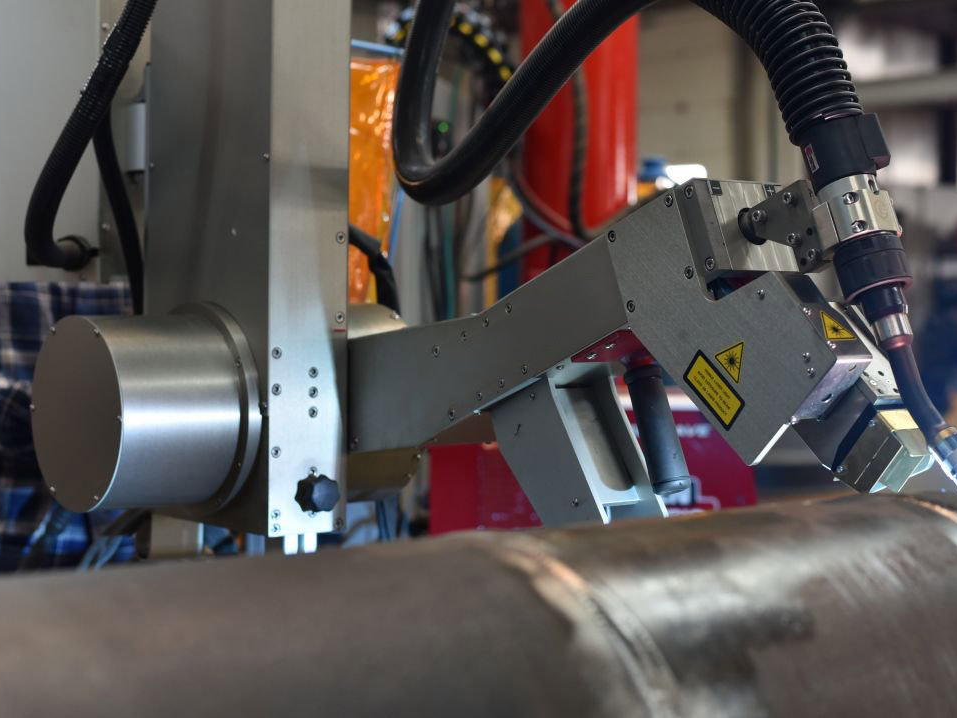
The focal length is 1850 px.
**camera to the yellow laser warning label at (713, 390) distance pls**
Roughly 158.3 centimeters.

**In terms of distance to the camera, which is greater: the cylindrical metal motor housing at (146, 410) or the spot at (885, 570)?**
The cylindrical metal motor housing at (146, 410).

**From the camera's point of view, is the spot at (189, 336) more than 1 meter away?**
Yes.

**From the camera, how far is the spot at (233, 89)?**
Roughly 195.2 centimeters.

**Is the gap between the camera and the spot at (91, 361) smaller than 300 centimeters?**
Yes.

